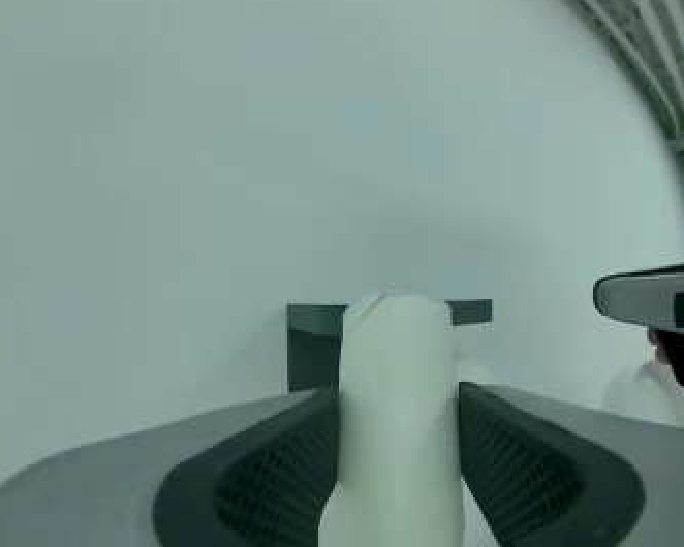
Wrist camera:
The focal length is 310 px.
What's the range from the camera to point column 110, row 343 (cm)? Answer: 22.3
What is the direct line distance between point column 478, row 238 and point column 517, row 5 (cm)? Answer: 79.5
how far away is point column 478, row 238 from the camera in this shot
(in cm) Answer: 39.4
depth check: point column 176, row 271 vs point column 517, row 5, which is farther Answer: point column 517, row 5
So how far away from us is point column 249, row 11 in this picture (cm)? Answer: 28.0
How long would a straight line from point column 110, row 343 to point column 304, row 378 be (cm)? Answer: 16.3
